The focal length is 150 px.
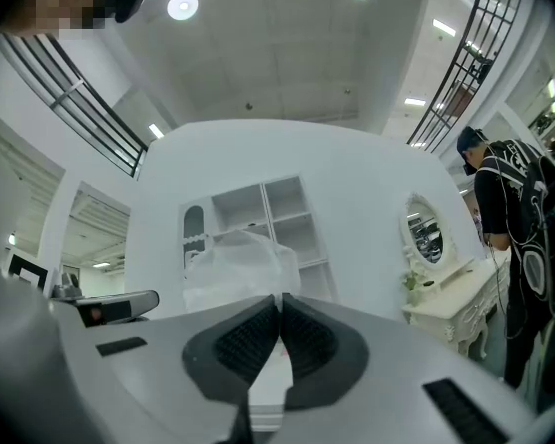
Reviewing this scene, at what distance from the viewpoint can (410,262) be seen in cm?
91.5

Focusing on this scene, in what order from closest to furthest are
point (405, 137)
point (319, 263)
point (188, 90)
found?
point (319, 263) → point (188, 90) → point (405, 137)

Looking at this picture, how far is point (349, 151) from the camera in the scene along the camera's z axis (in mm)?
1355

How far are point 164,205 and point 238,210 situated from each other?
34.77 inches

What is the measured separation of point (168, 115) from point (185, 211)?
8.942ft

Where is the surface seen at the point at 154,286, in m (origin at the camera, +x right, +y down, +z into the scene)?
(-1.114, 0.586, 1.101)

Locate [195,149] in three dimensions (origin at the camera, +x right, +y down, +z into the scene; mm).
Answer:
(-1020, -888, 1632)

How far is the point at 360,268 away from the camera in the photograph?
38.43 inches

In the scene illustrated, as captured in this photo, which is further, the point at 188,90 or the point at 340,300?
the point at 188,90

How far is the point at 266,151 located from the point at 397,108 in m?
5.063

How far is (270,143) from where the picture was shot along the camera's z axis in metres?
1.499

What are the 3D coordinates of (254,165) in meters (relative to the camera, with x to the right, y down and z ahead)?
(-0.227, -0.549, 1.406)

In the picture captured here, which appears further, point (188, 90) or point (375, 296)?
point (188, 90)

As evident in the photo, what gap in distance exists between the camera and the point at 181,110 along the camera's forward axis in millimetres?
2585

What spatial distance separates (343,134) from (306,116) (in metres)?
3.396

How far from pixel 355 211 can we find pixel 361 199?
0.443ft

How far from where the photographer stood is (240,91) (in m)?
3.045

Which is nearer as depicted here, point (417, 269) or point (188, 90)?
point (417, 269)

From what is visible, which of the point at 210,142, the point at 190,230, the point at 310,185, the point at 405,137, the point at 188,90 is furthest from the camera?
the point at 405,137

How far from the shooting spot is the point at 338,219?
1124mm

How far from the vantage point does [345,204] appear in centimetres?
116.1

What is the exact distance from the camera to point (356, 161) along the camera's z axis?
4.275 ft

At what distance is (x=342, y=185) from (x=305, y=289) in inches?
35.59
